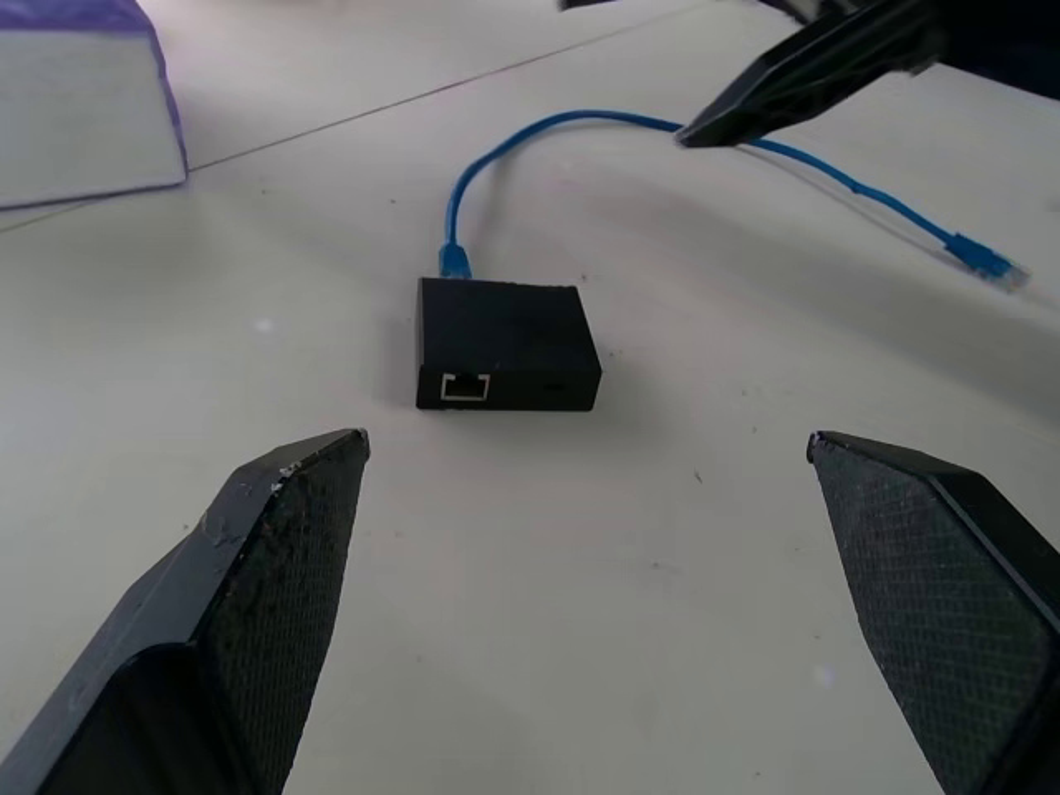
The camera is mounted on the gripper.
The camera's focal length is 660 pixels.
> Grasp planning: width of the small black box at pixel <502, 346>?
The small black box at pixel <502, 346>: about 5.1 cm.
